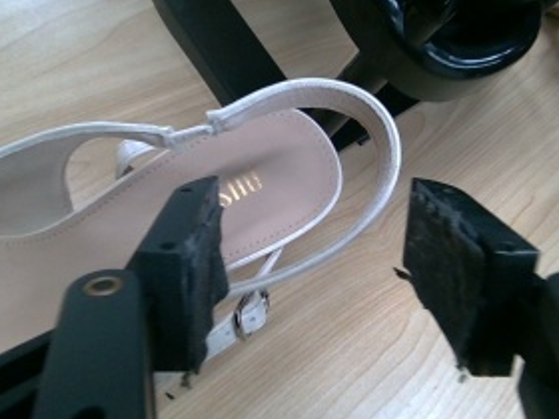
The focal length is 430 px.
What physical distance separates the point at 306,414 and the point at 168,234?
14.9 cm

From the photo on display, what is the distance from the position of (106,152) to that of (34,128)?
1.25 inches

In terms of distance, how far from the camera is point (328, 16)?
0.960 ft

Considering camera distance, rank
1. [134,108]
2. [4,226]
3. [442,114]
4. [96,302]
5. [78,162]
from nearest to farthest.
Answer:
1. [96,302]
2. [4,226]
3. [78,162]
4. [134,108]
5. [442,114]

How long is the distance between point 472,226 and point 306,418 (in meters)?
0.15

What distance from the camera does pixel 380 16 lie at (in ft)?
0.46

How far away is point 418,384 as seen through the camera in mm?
224

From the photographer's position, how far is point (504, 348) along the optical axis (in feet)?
0.26

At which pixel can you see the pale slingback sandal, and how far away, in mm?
(50, 236), 171 mm

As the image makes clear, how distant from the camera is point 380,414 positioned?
210 millimetres

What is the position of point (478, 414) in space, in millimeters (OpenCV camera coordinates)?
(106, 109, 233)

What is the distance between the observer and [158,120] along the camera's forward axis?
0.708ft

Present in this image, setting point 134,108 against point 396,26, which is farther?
point 134,108

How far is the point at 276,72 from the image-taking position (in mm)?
242

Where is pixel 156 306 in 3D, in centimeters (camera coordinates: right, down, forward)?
(-2.1, 1.7, 7.5)

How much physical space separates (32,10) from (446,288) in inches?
8.93

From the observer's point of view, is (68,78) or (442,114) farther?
(442,114)

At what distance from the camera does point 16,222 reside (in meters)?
0.17
